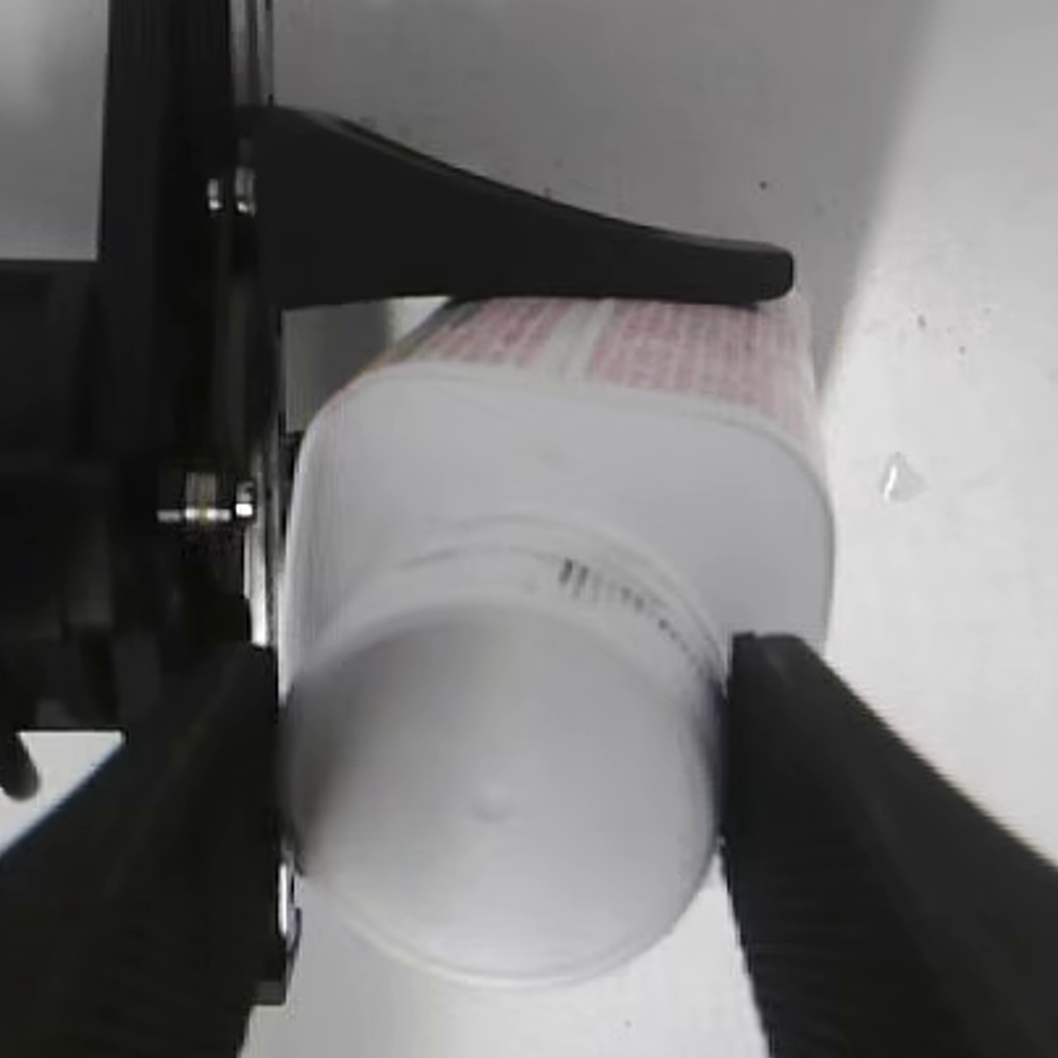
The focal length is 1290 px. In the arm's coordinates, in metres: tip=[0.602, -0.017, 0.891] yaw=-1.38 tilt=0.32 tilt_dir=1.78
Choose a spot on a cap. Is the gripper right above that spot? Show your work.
Cap: pixel (494, 791)
Spot straight below the gripper: (508, 736)
Gap right in the image ~ 0.003 m
Gap up in the image ~ 0.005 m (measured in the arm's xy plane; from this camera angle, the point appears below the landing spot)
Image right, in the arm's axes = (cos(yaw), sin(yaw)) = (cos(-1.38), sin(-1.38)) = (0.190, -0.982)
Image up, in the arm's axes = (-sin(yaw), cos(yaw)) = (0.982, 0.190)
Move = gap right * image right + gap up * image up = 0.003 * (0.190, -0.982) + 0.005 * (0.982, 0.190) = (0.005, -0.002) m
New position = tip + move = (0.602, -0.017) + (0.005, -0.002) = (0.607, -0.019) m
Length of the move = sqrt(0.005**2 + (-0.002)**2) = 0.005 m
Lined up (within 0.02 m)? 0.005 < 0.02, so yes
